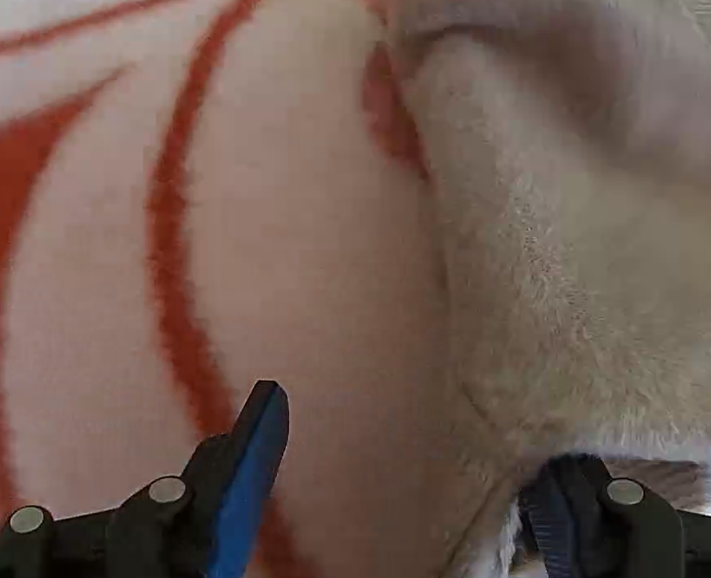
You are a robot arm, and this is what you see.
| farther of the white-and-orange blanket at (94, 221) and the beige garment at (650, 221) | the white-and-orange blanket |
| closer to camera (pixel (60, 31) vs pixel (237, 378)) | pixel (237, 378) |
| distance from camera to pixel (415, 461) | 14.3 cm |
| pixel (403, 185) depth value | 17.0 cm |
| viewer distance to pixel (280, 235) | 16.5 cm |
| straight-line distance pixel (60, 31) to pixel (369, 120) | 17.3 cm |
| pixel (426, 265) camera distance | 16.2 cm |
